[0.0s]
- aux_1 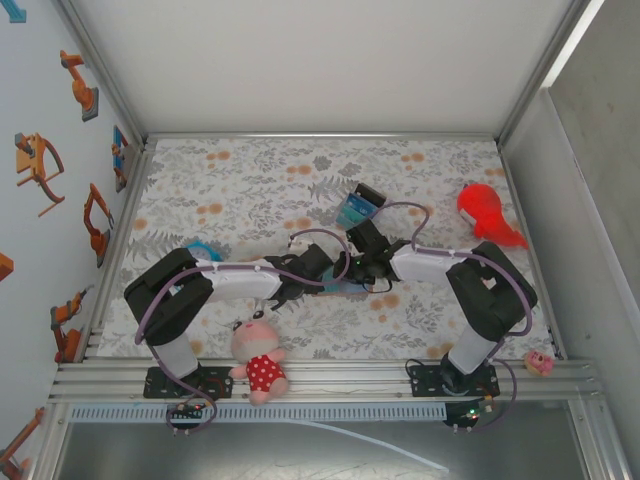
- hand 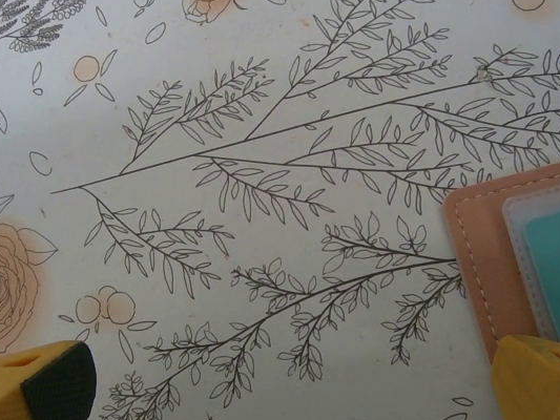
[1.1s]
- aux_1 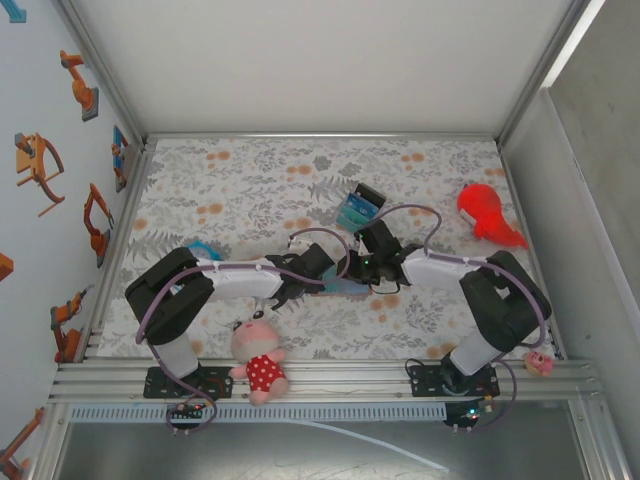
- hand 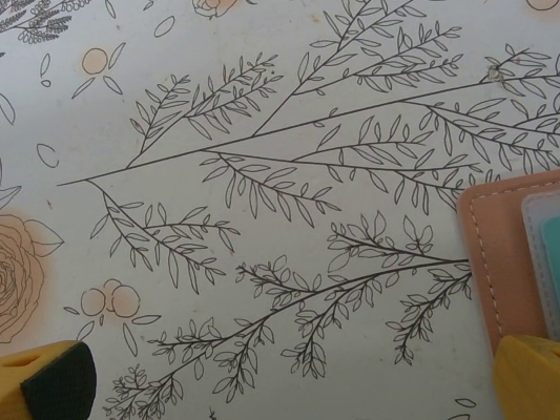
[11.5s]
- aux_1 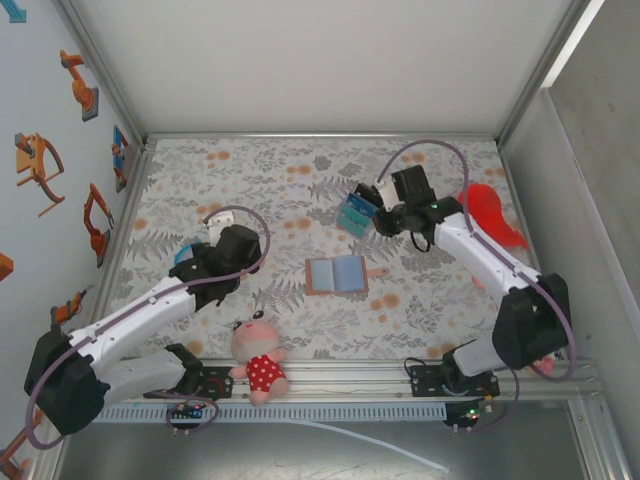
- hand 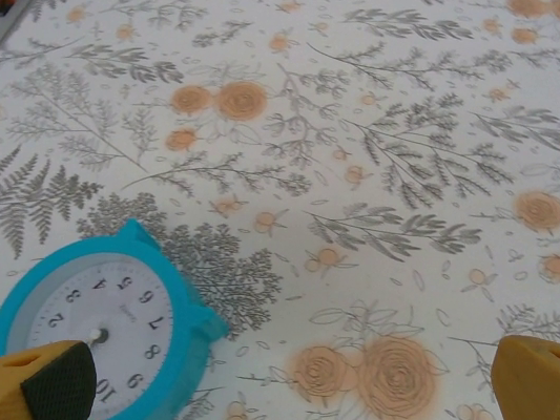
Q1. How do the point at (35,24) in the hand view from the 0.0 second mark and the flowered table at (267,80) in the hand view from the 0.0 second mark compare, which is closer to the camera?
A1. flowered table at (267,80) in the hand view from the 0.0 second mark

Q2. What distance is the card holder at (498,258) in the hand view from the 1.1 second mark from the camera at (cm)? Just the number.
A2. 10.0

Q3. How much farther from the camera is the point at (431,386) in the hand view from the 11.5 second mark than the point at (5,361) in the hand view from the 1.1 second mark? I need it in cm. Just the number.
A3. 14.1

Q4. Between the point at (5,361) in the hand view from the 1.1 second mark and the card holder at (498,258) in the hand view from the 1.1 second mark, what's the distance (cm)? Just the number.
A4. 11.0

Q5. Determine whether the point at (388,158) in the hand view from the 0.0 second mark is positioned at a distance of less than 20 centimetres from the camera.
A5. yes

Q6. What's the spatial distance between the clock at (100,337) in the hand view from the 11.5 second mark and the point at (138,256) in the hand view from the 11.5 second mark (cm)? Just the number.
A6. 4.5

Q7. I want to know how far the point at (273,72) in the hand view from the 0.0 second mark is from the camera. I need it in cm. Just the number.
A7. 12.1

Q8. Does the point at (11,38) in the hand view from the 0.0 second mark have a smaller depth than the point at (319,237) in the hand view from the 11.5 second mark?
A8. yes

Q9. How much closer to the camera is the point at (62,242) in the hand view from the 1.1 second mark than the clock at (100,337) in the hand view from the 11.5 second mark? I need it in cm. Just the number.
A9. 8.8

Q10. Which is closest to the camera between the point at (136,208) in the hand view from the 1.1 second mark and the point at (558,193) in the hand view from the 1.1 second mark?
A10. point at (558,193) in the hand view from the 1.1 second mark

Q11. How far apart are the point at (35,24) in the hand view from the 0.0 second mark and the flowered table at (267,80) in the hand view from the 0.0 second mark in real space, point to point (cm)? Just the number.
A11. 8.7

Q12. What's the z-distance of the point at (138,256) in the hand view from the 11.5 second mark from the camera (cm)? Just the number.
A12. 22.4

